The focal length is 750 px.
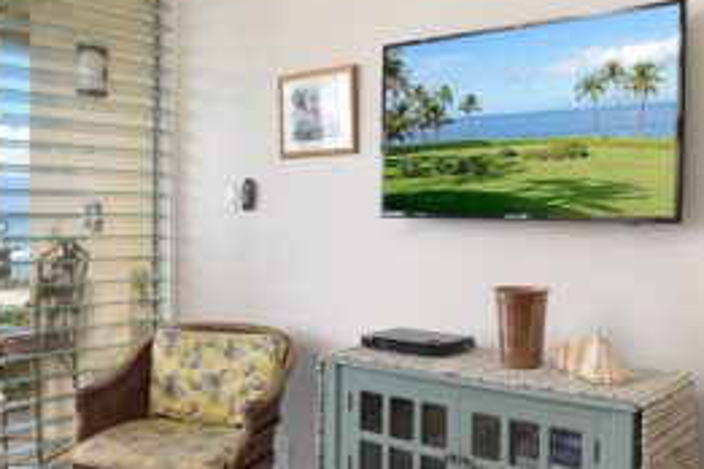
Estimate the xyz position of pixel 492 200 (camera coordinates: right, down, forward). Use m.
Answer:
(0.45, -0.11, 2.40)

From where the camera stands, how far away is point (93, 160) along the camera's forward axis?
3425mm

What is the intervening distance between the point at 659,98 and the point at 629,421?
89 cm

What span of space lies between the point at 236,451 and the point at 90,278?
4.33 feet

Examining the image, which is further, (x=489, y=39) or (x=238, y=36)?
(x=238, y=36)

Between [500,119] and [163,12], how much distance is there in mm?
1950

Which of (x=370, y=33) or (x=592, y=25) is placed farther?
(x=370, y=33)

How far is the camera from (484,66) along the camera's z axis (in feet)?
7.88

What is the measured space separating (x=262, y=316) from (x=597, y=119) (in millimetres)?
1692

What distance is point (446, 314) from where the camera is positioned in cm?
264

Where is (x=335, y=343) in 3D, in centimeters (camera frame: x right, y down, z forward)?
(-6, 43, 299)

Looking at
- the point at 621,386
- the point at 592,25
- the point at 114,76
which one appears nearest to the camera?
the point at 621,386

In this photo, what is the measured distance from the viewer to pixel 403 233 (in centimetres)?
276

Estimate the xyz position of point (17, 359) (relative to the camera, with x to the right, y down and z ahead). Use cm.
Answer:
(-135, 51, 305)

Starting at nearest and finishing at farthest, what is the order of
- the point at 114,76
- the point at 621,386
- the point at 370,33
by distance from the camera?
the point at 621,386 < the point at 370,33 < the point at 114,76

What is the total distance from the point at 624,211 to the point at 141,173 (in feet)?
7.46

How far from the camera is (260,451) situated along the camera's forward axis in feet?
8.56

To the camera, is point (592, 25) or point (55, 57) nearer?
point (592, 25)

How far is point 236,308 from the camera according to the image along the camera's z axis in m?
3.36

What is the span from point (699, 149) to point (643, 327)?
0.53 metres

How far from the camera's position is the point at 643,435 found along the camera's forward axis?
5.61 ft

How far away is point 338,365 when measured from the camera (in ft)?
7.43

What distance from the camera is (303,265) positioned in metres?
3.09
